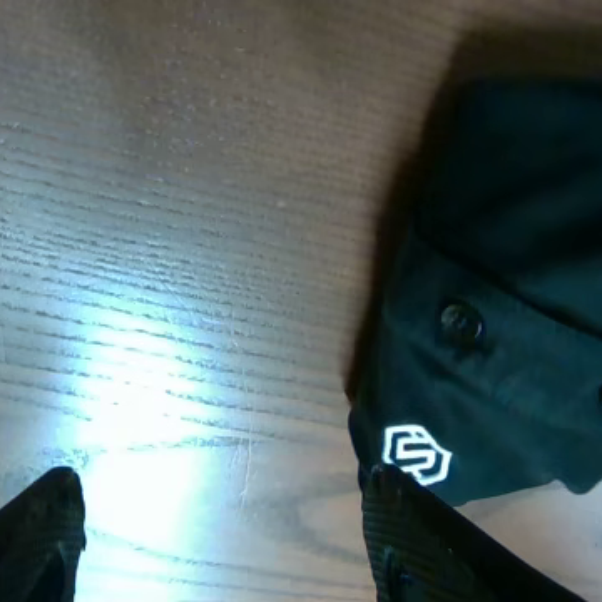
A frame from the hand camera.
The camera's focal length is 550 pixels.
Lining the jaws up with the dark fabric at [582, 236] requires a translation of 9.8 cm to the right and 2.4 cm up.
From the look of it, the dark fabric at [582, 236] is 14.6 cm from the camera.
